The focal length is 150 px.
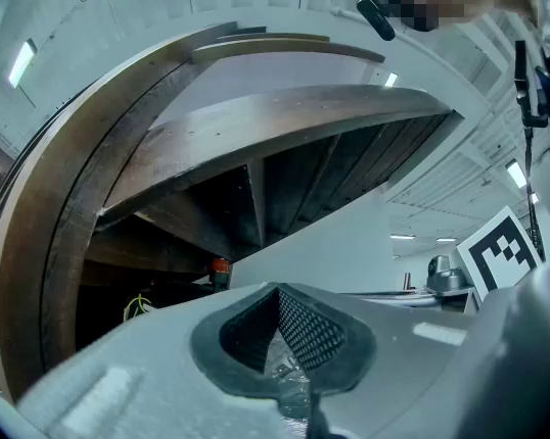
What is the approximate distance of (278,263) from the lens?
54.11 inches

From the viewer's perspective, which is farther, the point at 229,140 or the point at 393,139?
the point at 393,139

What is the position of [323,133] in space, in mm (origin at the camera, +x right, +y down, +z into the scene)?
(112, -197, 314)

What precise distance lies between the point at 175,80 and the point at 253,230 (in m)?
0.690

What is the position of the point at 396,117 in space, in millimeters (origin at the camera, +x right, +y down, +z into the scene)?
(426, -350, 392)

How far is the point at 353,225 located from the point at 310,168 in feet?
4.108

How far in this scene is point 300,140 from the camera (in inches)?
11.77

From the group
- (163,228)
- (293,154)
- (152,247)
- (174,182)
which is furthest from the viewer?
(152,247)

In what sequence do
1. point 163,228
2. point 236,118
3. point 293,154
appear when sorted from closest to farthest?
1. point 236,118
2. point 163,228
3. point 293,154

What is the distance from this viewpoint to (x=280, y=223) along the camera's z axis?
1083 mm

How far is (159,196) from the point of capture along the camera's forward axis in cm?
24.1

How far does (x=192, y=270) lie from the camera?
0.952m

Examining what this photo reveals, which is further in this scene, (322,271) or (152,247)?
(322,271)

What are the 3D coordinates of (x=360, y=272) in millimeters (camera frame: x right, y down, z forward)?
(868, 546, 1429)

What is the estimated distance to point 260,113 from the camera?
11.21 inches

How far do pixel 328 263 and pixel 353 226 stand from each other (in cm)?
48.6

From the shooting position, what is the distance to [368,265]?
1453 mm

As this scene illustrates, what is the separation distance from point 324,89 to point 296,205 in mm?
551

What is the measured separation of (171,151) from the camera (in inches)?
9.40

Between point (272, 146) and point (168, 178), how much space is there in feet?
0.645

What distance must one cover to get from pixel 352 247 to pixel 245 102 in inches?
61.47

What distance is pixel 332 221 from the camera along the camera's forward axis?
1520mm

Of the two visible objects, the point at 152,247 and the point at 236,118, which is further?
the point at 152,247
